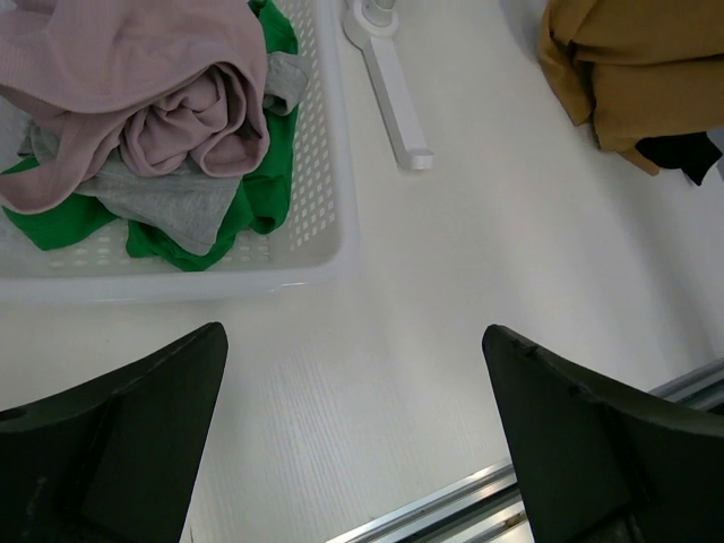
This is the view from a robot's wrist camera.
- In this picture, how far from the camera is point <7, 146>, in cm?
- It's roughly 31.9cm from the lens.
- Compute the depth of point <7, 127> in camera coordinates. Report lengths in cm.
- Estimated at 32.1cm.
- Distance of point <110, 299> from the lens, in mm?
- Point <110, 299> sits about 255mm away.
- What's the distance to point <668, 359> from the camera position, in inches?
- Point <668, 359> sits about 21.1in away.
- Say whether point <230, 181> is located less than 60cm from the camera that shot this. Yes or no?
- yes
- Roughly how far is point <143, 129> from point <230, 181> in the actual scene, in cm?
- approx 6.5cm
